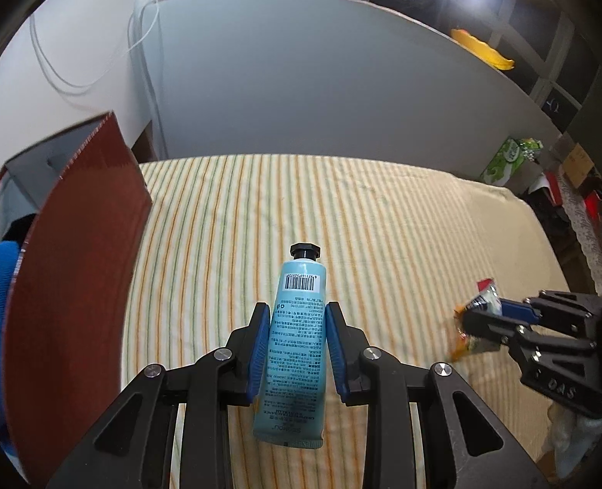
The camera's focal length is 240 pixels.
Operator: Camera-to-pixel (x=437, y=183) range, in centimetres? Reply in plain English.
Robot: 25.4 centimetres.
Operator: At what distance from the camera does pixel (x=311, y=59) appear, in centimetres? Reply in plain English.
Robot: Maybe 40.6 centimetres.
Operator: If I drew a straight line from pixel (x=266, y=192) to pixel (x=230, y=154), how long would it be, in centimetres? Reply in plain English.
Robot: Roughly 48.8 centimetres in a straight line.
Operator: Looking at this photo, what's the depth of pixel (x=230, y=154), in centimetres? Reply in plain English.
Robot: Close to 61.4 centimetres.
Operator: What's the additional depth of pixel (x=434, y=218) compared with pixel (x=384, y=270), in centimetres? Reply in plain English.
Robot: by 3.9 centimetres
